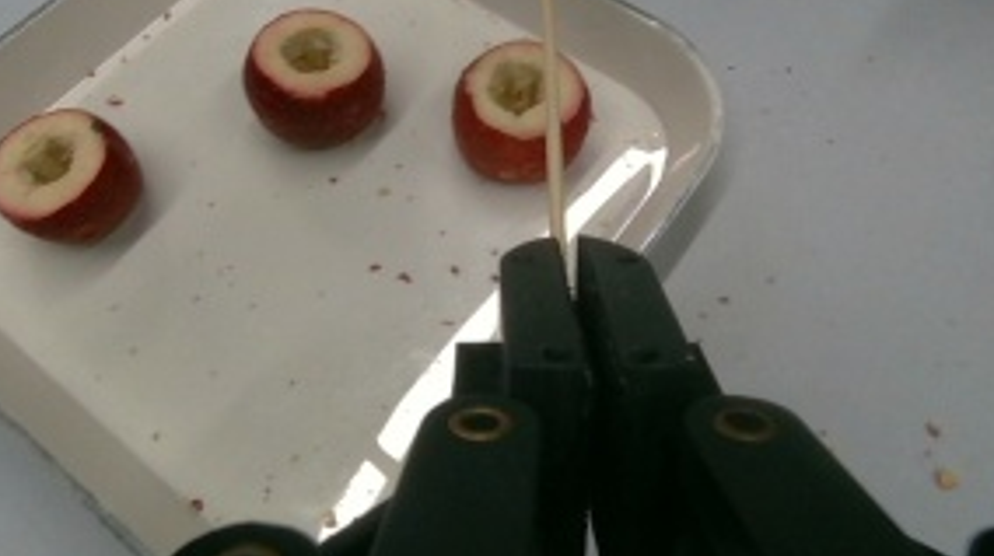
viewer distance to the fruit at (64, 180) (centimetres):
15.6
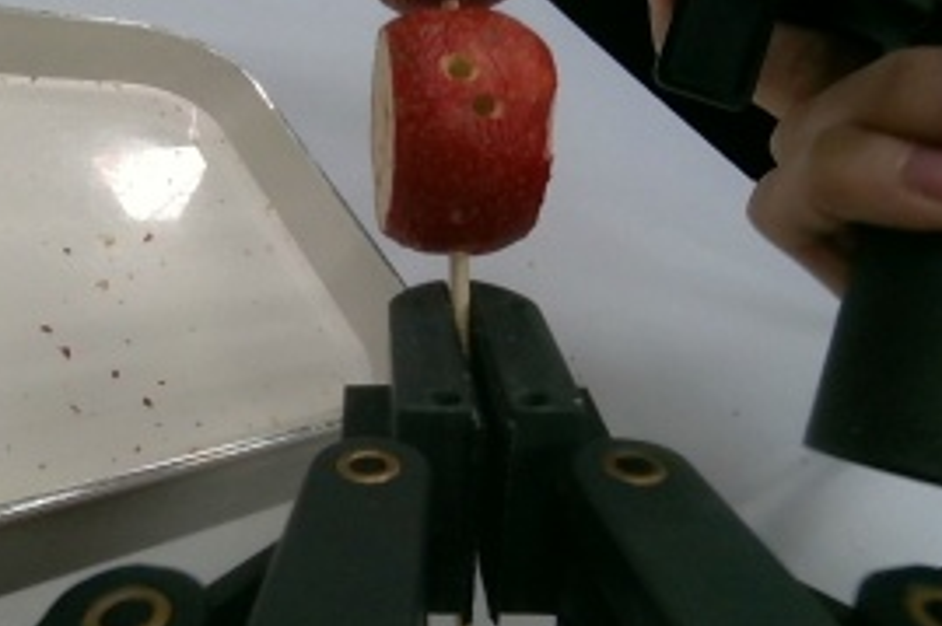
viewer distance to the tray at (19, 281) (centimetres):
16.4
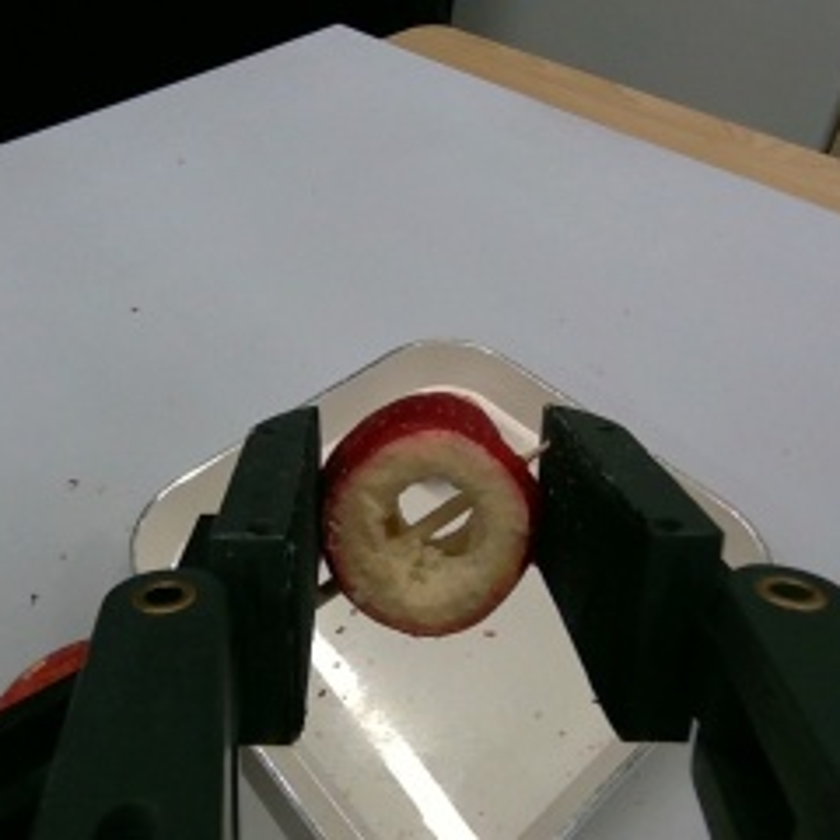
viewer distance to the cored fruit slice at (425, 579) (centimetres):
8.1
